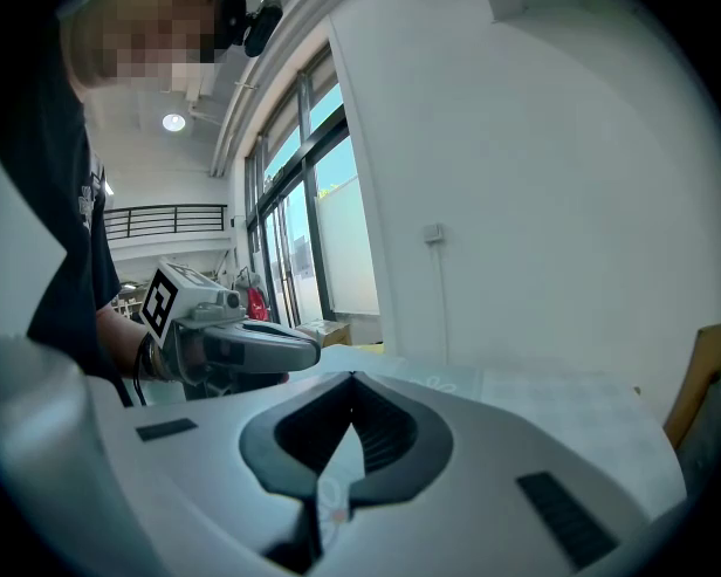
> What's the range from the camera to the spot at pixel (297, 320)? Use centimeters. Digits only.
247.7
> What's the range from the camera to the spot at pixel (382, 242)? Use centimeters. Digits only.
94.7
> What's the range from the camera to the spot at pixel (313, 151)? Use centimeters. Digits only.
166.5
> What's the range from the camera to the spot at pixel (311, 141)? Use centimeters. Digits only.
159.4
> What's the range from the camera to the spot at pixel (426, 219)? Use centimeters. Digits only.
76.9
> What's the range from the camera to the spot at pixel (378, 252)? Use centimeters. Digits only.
96.9
